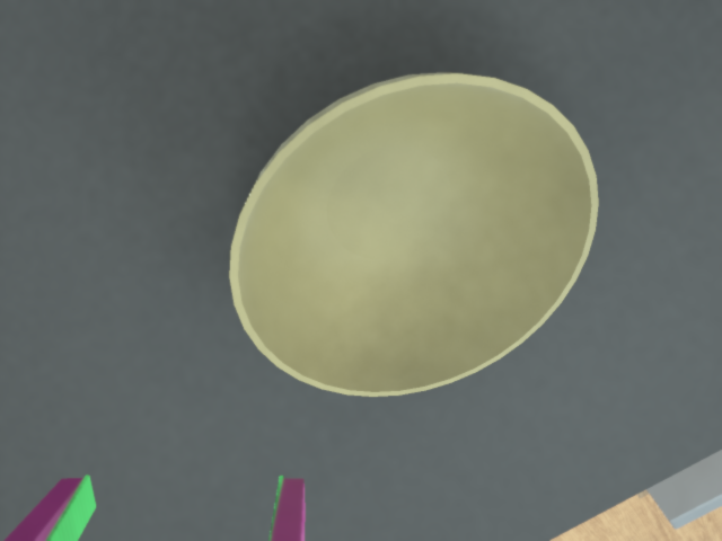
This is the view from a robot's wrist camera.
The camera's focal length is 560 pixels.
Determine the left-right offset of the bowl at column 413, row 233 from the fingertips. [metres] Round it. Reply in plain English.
The arm's lateral step to align the jaws with the bowl at column 413, row 233 is 0.07 m to the right.

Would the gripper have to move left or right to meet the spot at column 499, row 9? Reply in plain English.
The lateral correction needed for the spot at column 499, row 9 is to the right.

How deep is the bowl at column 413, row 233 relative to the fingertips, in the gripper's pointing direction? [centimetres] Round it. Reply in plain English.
The fingertips would come level with the bowl at column 413, row 233 after a forward move of 16 cm.

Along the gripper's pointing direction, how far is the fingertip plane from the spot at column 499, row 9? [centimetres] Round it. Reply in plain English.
The forward distance from the fingertips along the gripper's pointing direction to the spot at column 499, row 9 is 14 cm.

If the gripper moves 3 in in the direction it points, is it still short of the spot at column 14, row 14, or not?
Yes.

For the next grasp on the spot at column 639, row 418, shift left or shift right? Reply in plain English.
Horizontally, the spot at column 639, row 418 is offset from the gripper to the right.

